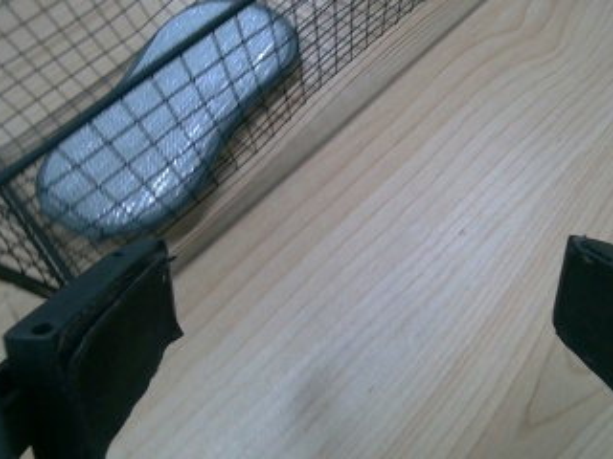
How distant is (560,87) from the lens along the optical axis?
0.700 feet

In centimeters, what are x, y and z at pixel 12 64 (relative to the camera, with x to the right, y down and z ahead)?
(-21.2, -11.9, 30.3)

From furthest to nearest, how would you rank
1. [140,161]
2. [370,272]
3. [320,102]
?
[320,102] → [140,161] → [370,272]

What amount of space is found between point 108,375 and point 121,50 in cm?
28.1

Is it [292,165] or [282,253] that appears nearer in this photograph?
[282,253]

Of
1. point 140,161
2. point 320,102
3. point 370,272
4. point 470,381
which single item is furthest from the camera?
point 320,102

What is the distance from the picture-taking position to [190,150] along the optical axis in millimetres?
212

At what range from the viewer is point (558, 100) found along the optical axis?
210mm

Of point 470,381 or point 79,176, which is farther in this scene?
point 79,176

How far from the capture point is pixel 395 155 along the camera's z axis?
21.1 cm

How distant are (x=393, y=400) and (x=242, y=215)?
112mm

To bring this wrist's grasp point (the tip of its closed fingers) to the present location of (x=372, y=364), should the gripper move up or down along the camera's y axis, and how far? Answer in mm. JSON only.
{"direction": "down", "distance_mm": 48}

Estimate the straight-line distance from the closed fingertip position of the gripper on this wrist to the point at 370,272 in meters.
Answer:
0.076

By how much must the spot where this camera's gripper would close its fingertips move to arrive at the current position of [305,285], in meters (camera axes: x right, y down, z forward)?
(-0.013, 0.018, 0.076)

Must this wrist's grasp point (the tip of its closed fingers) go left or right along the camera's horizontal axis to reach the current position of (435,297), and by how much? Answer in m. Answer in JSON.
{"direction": "right", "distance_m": 0.043}

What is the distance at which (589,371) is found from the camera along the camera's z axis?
0.504 feet

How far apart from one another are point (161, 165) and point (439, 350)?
15.6 centimetres

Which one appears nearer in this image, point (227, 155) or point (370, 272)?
point (370, 272)

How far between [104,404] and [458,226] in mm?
161

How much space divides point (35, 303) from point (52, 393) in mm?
181

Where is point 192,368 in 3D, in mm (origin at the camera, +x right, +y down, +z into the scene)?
(-50, 61, 182)

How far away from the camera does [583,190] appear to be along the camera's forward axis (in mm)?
186

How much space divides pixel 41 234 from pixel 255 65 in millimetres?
143

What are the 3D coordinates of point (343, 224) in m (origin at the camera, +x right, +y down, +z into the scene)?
(0.018, -0.002, 0.199)

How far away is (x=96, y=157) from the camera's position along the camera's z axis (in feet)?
0.707

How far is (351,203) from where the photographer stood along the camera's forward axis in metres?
0.203

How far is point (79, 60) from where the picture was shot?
29.1 centimetres
